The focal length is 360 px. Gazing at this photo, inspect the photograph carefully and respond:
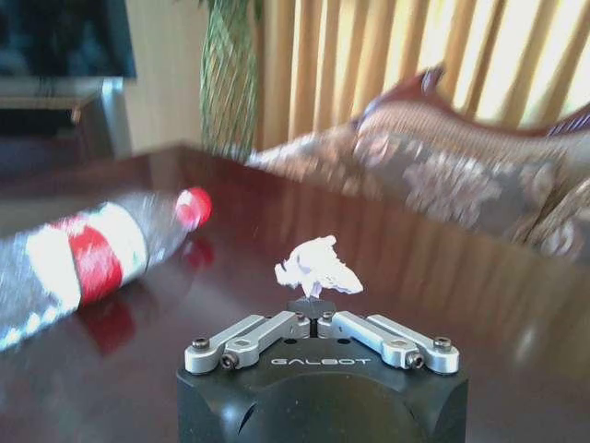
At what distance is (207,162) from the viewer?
1.847 ft

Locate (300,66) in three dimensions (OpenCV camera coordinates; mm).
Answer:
(58, -1023, 2337)

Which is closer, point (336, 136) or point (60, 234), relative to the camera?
point (60, 234)

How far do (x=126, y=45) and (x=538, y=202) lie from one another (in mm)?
2076

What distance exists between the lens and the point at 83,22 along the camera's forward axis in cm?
185.2

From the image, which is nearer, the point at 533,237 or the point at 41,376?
the point at 41,376

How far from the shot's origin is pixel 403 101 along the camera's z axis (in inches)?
59.30

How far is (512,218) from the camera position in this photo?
1167 mm

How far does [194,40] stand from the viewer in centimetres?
256.1

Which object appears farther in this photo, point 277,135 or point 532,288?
point 277,135

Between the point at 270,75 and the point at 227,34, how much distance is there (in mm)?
770

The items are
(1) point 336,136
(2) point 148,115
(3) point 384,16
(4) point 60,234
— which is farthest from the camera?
(2) point 148,115

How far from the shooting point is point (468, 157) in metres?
1.266

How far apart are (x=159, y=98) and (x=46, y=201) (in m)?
2.314

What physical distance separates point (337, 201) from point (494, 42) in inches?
69.34

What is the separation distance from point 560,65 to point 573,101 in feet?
0.572

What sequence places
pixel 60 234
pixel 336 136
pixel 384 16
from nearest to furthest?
pixel 60 234 → pixel 336 136 → pixel 384 16

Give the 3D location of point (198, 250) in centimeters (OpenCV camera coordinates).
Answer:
(-9.0, 2.6, 35.3)

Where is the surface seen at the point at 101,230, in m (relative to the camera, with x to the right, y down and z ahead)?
(-0.140, 0.004, 0.266)

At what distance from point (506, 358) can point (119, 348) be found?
0.268 metres

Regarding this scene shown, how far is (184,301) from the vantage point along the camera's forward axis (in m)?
0.289

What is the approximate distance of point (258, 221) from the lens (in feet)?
1.335

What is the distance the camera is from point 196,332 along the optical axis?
0.855ft
